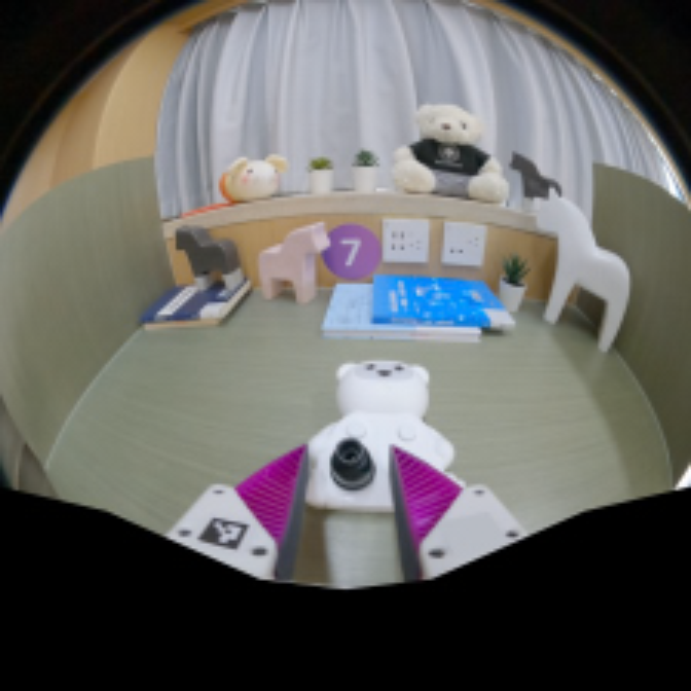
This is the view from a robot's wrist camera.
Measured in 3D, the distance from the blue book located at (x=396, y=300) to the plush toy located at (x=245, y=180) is 41.9 cm.
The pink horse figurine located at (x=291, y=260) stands 13.6 cm high.
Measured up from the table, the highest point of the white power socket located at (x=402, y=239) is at 14.2 cm.
